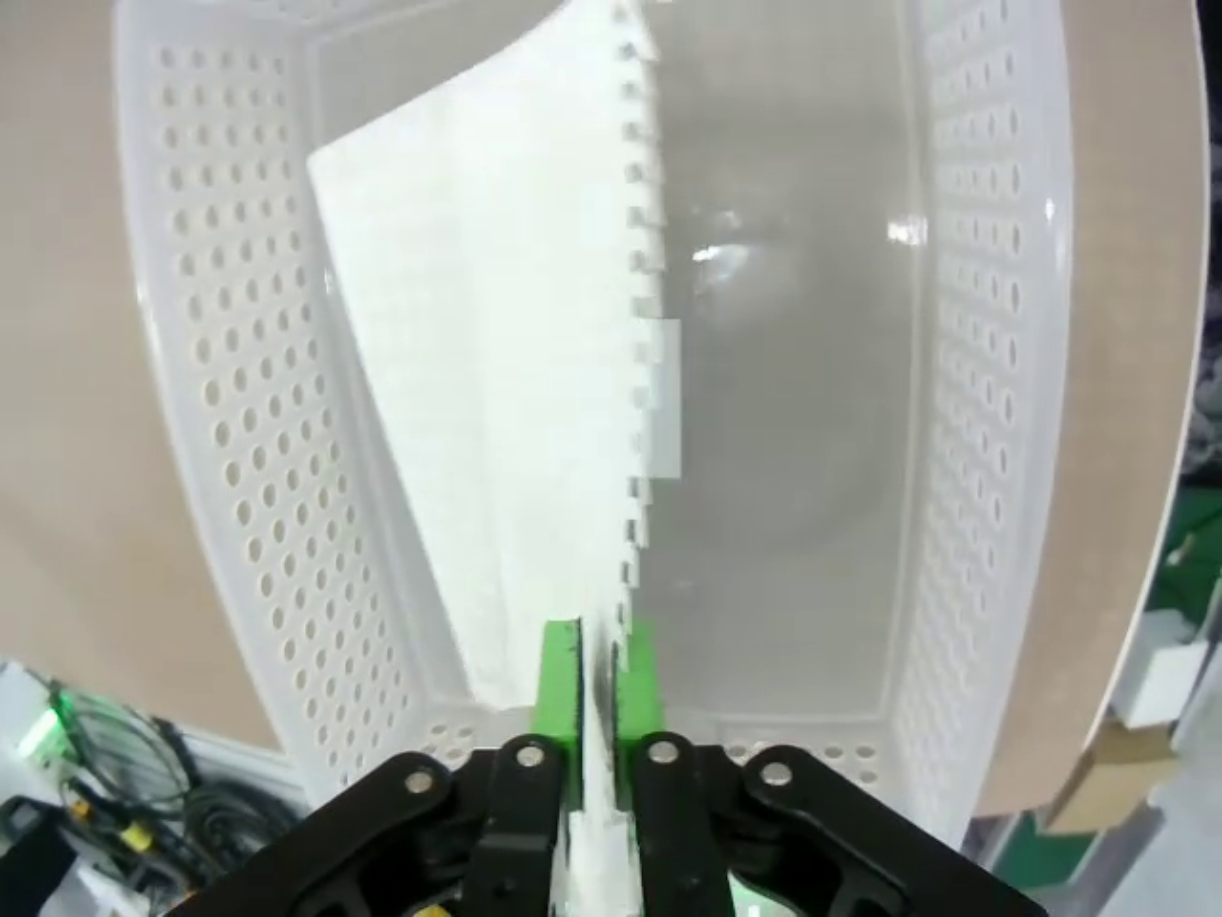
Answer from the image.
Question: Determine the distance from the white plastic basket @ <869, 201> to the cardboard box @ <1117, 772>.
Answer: 120.8 centimetres

